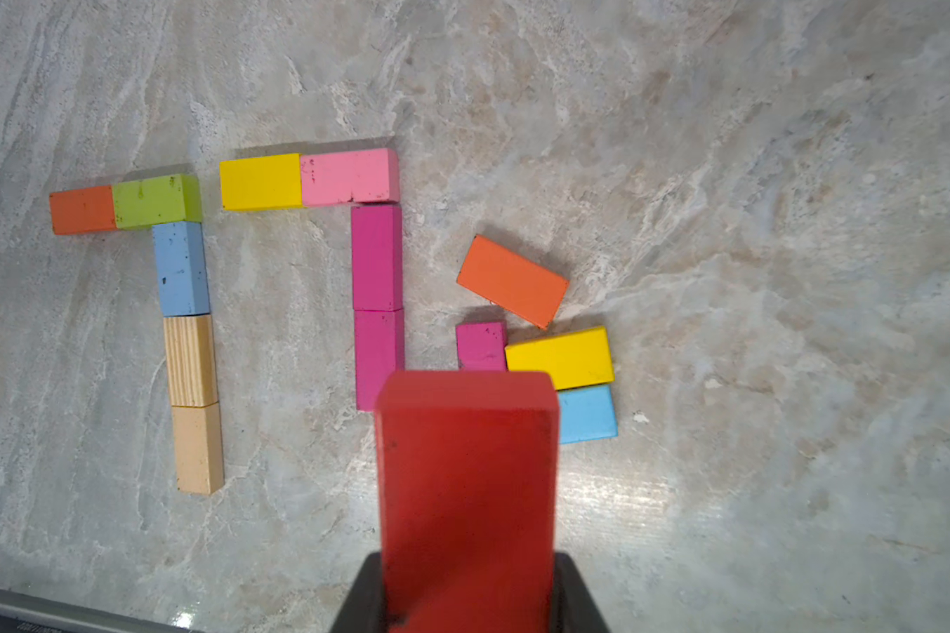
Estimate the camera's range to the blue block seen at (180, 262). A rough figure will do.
13 in
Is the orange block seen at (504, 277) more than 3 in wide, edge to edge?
no
